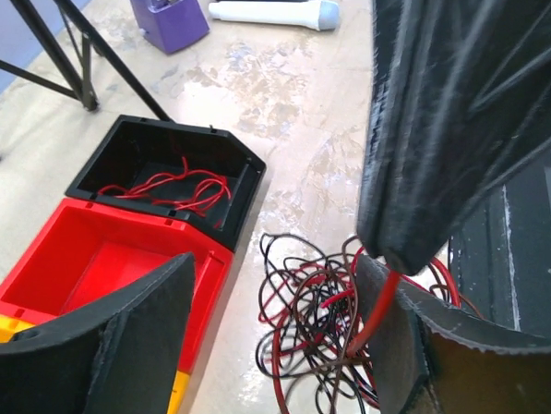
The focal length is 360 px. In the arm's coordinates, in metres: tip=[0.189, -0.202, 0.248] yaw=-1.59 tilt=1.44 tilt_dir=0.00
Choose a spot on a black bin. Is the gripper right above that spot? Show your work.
Black bin: at (141, 147)
Where the gripper would land: (302, 368)
Error right in the image ≈ -0.198 m
Error up in the image ≈ 0.253 m
Image right, in the arm's axes = (cos(yaw), sin(yaw)) = (cos(-1.59), sin(-1.59)) = (-0.019, -1.000)
Image up, in the arm's axes = (-sin(yaw), cos(yaw)) = (1.000, -0.019)
Move = error right × image right + error up × image up = -0.198 × (-0.019, -1.000) + 0.253 × (1.000, -0.019) = (0.257, 0.193) m
New position = tip + move = (0.189, -0.202) + (0.257, 0.193) = (0.446, -0.009) m
Distance to move = √(0.257² + 0.193²) = 0.321 m
Lined up (within 0.02 m)? 0.321 ≥ 0.02, so no
